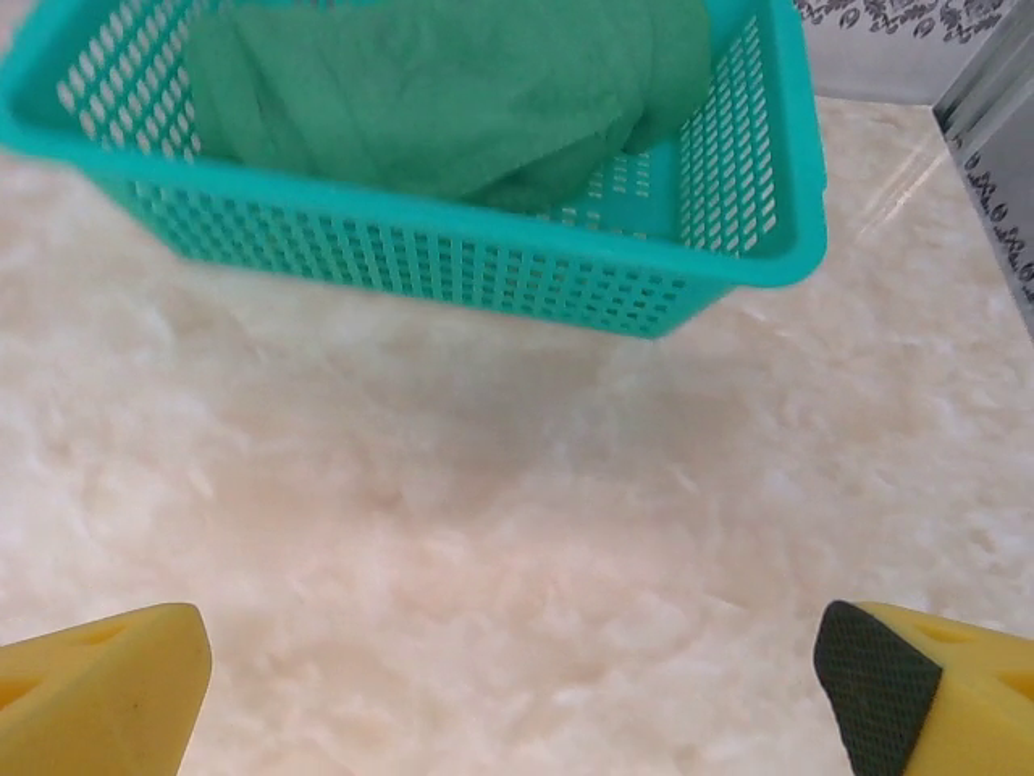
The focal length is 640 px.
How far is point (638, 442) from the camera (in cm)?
32.8
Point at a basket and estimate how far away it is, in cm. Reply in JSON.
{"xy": [487, 267], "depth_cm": 29.8}
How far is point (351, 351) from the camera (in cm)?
33.4
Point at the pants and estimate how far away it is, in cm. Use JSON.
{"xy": [454, 89], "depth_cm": 28.7}
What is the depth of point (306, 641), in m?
0.27
